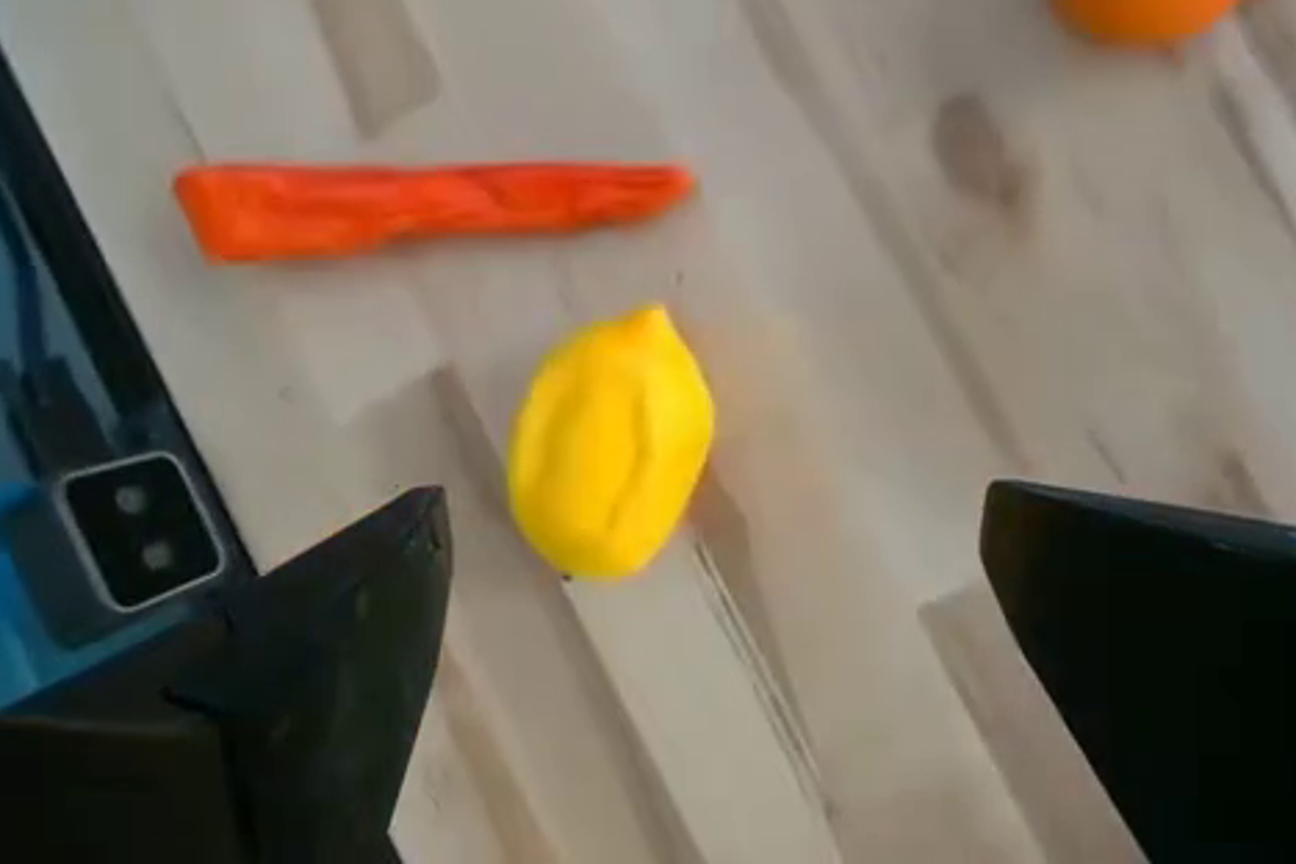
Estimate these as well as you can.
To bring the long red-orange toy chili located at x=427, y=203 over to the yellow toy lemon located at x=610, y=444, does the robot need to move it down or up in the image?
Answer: Down.
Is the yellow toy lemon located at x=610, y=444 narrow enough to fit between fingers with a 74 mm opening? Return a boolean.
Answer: True
